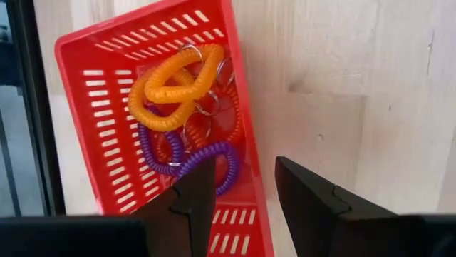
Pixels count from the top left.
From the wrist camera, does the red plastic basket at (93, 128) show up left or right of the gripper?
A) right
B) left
B
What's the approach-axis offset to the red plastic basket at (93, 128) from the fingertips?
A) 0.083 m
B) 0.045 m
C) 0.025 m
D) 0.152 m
B
